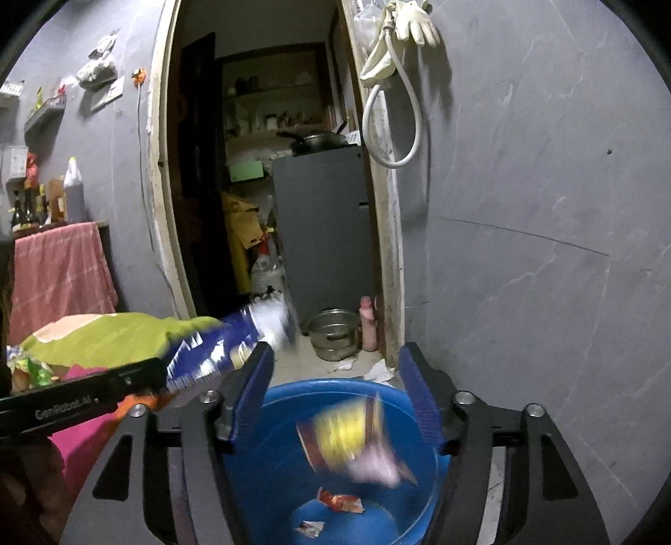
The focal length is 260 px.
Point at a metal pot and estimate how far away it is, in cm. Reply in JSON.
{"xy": [336, 331], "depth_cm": 104.3}
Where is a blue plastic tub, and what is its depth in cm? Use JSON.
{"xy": [294, 394], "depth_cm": 32.4}
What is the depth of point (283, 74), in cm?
160.4
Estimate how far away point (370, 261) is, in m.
1.188
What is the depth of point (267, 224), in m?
1.726
